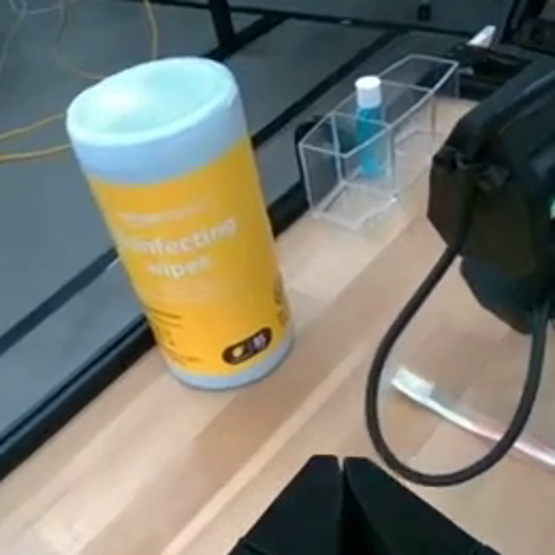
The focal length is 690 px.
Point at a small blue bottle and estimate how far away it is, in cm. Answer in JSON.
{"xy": [366, 84], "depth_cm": 62.6}
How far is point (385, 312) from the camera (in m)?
0.560
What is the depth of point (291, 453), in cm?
48.1
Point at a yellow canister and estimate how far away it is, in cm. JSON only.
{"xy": [159, 120], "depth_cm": 39.5}
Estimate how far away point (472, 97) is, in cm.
76.2
